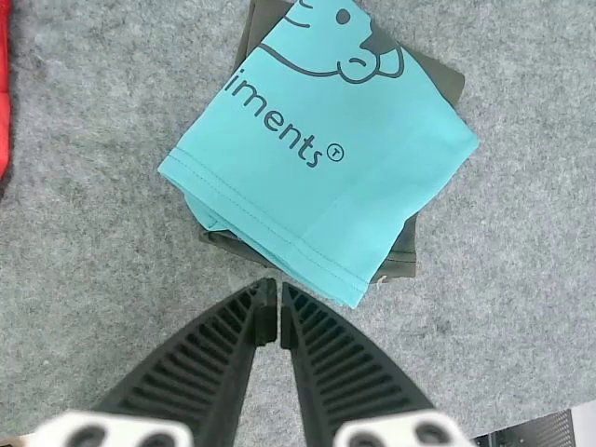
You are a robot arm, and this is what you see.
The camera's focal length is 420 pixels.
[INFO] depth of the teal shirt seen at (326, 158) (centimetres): 27
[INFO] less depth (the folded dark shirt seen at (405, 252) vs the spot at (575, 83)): folded dark shirt seen at (405, 252)
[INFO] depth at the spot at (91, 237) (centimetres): 27
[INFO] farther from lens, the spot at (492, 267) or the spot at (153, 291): spot at (492, 267)
